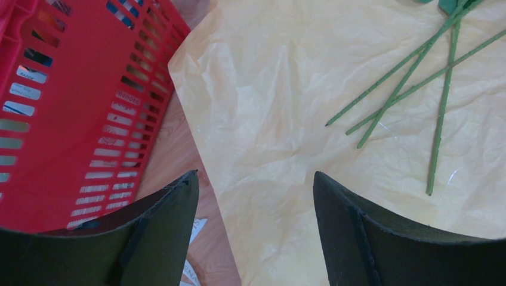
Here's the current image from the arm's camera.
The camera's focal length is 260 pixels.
<question>what depth is the stem at (478, 49) at
I need it in meters.</question>
<answer>0.284</answer>
<question>Work out how far the gripper fingertips are from the red basket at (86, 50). I need it in meters.</question>
<answer>0.226</answer>
<question>Where is the stem at (478, 49) left-right relative to the gripper fingers, and how far in meters? Count right as positive.</question>
<answer>0.247</answer>
